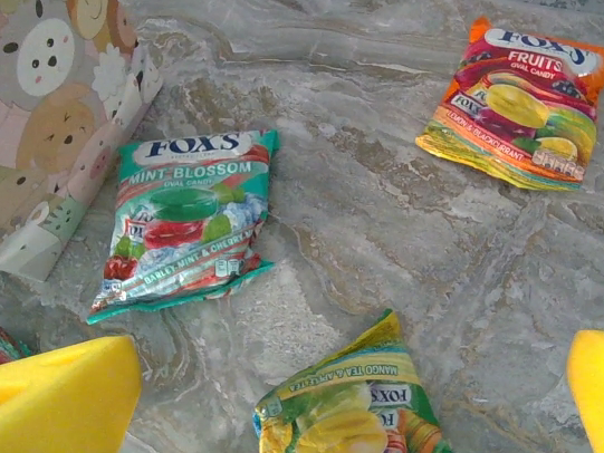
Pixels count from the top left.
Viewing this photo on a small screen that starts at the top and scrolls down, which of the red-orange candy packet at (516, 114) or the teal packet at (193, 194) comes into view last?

The teal packet

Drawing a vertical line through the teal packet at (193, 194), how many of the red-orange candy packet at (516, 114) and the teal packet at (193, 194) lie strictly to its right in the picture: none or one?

One

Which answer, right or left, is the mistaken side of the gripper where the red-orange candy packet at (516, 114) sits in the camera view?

Left

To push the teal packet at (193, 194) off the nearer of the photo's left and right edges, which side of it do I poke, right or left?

Right

